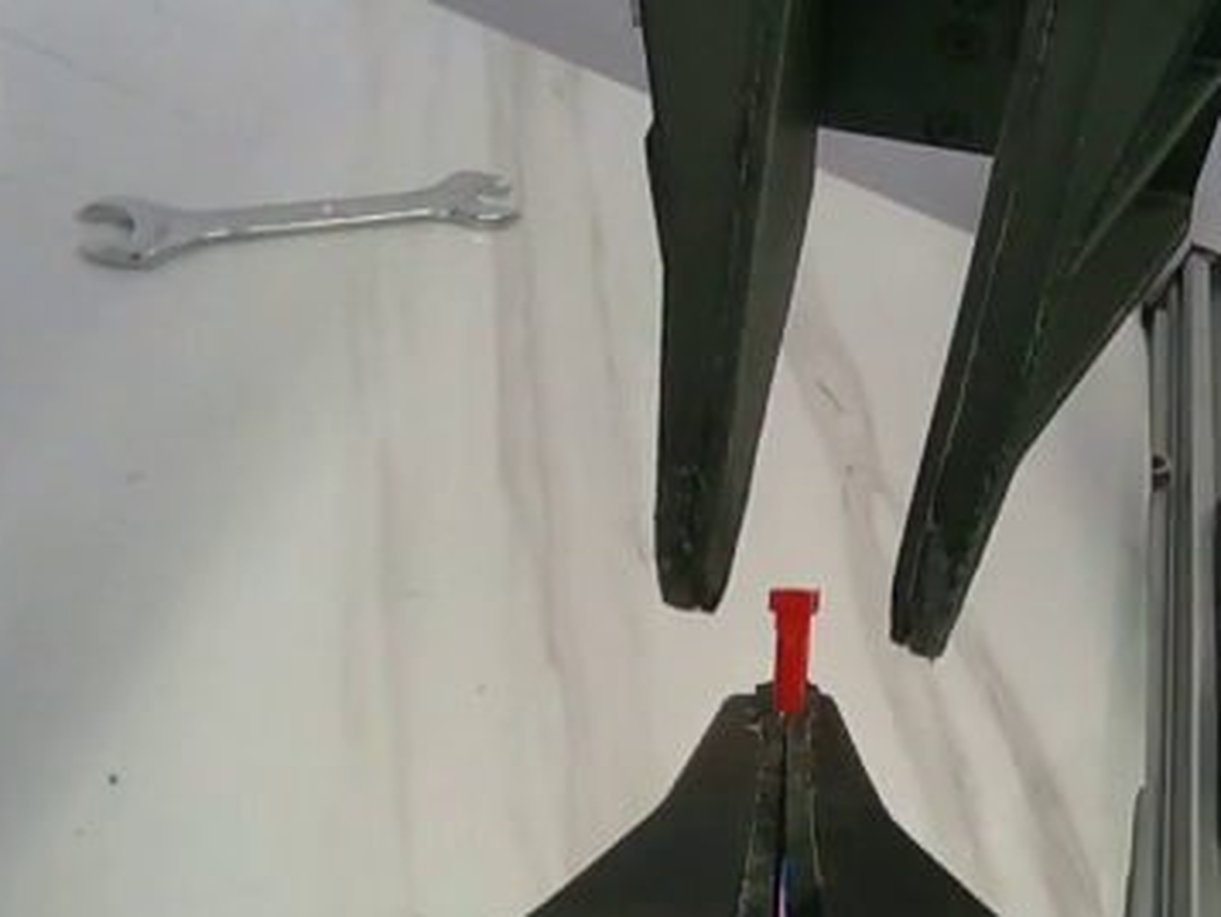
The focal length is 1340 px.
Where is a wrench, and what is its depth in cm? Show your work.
Pixel: (148, 237)
Edge pixels: (86, 234), (519, 204)
Size in pixels = sqrt((519 - 86)**2 + (234 - 204)**2) = 434 px
True size ~ 16.7 cm
Depth = focal length * true size / size in pixels = 1340 * 16.7 / 434 = 51.6 cm
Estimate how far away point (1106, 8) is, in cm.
12.6
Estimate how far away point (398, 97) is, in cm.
59.9
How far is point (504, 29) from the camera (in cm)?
69.8
